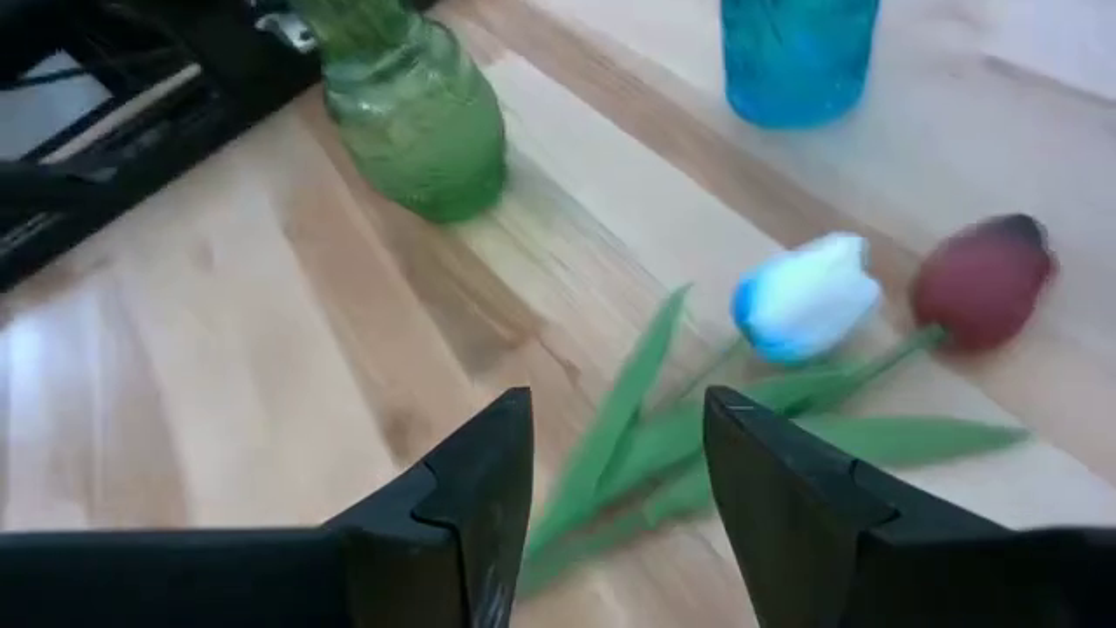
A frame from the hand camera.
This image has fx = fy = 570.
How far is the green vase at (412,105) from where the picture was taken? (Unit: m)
0.226 metres

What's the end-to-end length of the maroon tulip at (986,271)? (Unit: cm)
4.5 centimetres

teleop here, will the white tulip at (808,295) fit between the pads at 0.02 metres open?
no

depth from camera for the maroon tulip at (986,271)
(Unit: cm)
17.0 centimetres

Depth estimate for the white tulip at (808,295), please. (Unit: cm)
17.3 centimetres

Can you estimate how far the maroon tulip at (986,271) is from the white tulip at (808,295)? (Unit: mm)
54 millimetres

